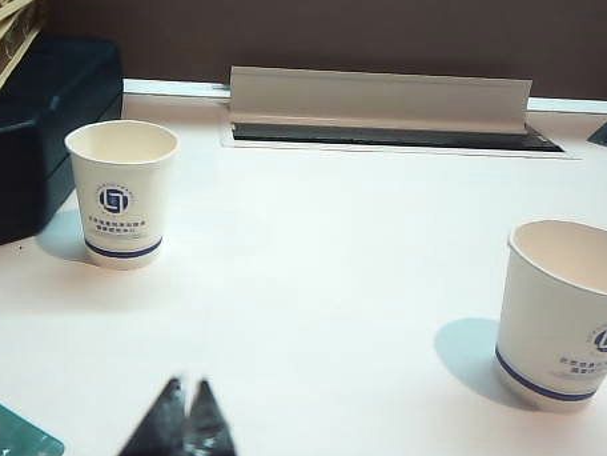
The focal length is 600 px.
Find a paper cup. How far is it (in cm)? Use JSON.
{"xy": [582, 290], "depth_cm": 28.6}
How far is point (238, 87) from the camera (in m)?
0.703
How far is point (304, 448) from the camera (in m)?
0.293
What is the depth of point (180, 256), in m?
0.432
